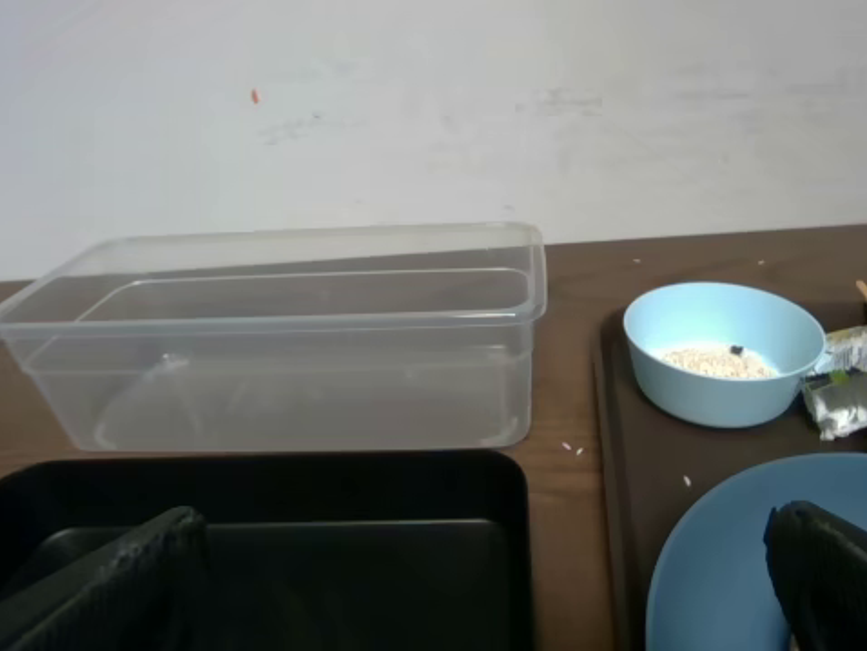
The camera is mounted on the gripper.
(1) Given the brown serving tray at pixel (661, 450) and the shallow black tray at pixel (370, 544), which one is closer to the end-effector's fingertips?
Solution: the shallow black tray
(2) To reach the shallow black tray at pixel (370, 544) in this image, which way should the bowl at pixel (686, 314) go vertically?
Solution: down
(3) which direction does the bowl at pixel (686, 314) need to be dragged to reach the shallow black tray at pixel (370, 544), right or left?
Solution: left
